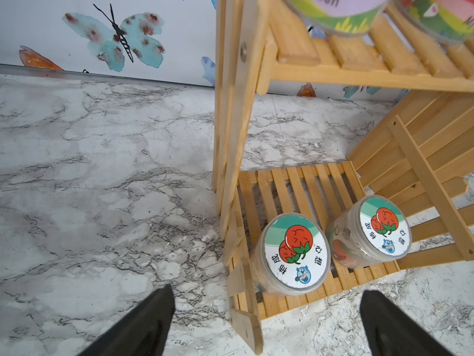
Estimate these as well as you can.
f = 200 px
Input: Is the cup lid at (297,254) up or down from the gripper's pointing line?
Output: Down.
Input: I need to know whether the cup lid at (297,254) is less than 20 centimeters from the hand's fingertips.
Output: Yes.
